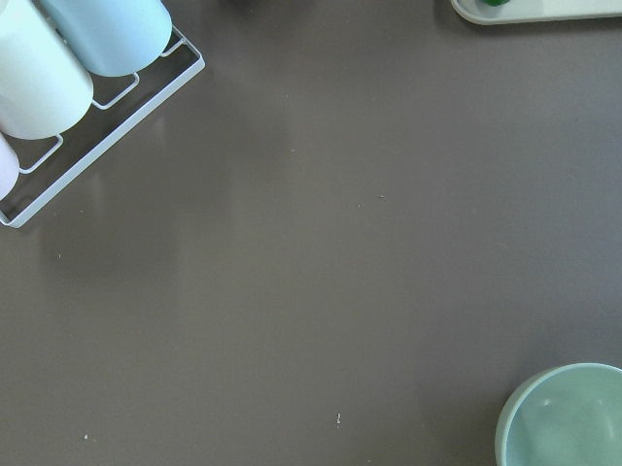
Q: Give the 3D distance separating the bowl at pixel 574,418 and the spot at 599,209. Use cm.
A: Straight line: 18.3 centimetres.
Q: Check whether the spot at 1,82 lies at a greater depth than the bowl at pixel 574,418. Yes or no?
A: no
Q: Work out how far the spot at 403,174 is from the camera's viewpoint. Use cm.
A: The camera is 40.8 centimetres from the spot at 403,174.
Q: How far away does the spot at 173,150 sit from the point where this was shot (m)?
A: 0.410 metres.
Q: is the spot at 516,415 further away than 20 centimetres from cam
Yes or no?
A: yes
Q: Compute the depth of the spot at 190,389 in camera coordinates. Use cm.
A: It's 37.7 centimetres away.
